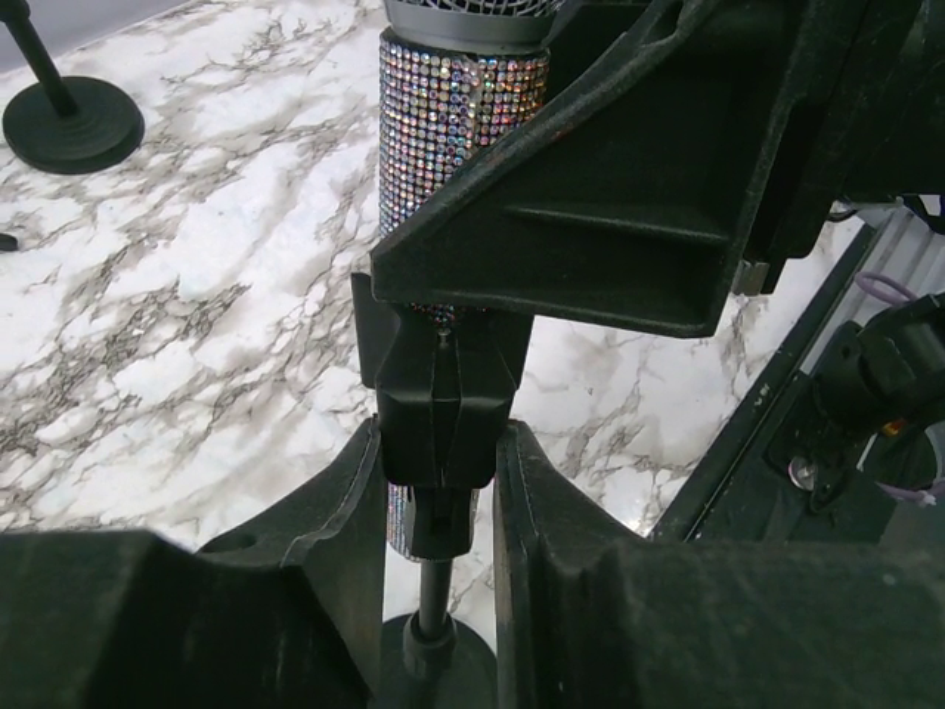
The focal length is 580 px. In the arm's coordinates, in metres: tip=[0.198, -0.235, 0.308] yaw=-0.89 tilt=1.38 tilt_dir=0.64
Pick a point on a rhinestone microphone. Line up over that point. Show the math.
Rhinestone microphone: pixel (464, 62)
Where the gripper would land: (451, 434)
Offset right in the image ≈ -0.007 m, after correcting for the viewing angle (in raw pixels, the point is right of the landing spot)
Offset up in the image ≈ 0.055 m
Image right, in the arm's axes = (cos(yaw), sin(yaw)) = (cos(-0.89), sin(-0.89)) = (0.629, -0.777)
Image up, in the arm's axes = (-sin(yaw), cos(yaw)) = (0.777, 0.629)
Move = offset right * image right + offset up * image up = -0.007 * (0.629, -0.777) + 0.055 * (0.777, 0.629) = (0.038, 0.040) m
New position = tip + move = (0.198, -0.235) + (0.038, 0.040) = (0.236, -0.195) m
Length of the move = sqrt(0.038^2 + 0.040^2) = 0.055 m
Already lined up (within 0.02 m)? 0.055 >= 0.02, so no
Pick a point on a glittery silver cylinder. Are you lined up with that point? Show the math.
Glittery silver cylinder: pixel (451, 104)
Where the gripper would land: (451, 434)
Offset right in the image ≈ -0.009 m
Offset up in the image ≈ 0.052 m
Image right, in the arm's axes = (cos(yaw), sin(yaw)) = (cos(-0.89), sin(-0.89)) = (0.629, -0.777)
Image up, in the arm's axes = (-sin(yaw), cos(yaw)) = (0.777, 0.629)
Move = offset right * image right + offset up * image up = -0.009 * (0.629, -0.777) + 0.052 * (0.777, 0.629) = (0.035, 0.040) m
New position = tip + move = (0.198, -0.235) + (0.035, 0.040) = (0.233, -0.195) m
Length of the move = sqrt(0.035^2 + 0.040^2) = 0.053 m
Lined up (within 0.02 m)? 0.053 >= 0.02, so no
